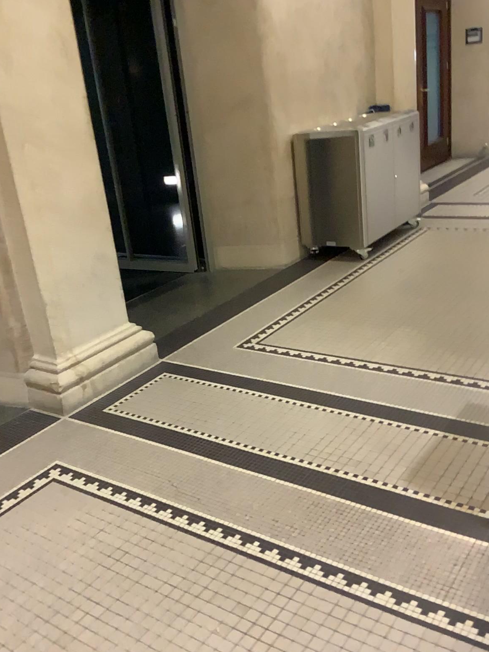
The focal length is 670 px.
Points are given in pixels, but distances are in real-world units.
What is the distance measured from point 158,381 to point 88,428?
20.3 inches

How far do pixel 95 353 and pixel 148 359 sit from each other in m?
0.35

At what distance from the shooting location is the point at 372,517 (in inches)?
91.4

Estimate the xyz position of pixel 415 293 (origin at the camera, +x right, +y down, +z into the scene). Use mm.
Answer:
(1110, -211, 4353)

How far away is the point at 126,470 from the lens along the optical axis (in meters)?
2.80

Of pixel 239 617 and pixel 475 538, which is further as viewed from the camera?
pixel 475 538

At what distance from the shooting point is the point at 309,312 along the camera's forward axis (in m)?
4.28

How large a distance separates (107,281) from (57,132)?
83 cm

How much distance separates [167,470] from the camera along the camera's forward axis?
277 centimetres

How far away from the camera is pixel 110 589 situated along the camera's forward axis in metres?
2.13

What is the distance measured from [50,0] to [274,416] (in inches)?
86.1

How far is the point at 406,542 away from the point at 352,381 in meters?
1.19

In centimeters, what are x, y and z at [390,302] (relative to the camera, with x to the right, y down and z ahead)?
(93, -15, 425)

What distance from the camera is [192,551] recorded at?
89.1 inches

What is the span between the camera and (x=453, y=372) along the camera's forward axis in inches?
128

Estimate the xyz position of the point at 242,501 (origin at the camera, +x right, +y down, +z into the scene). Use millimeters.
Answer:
(-7, 655, 2503)

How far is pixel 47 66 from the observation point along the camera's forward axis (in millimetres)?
3115

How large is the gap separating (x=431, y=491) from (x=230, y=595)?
2.74 feet

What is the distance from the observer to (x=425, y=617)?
188 cm
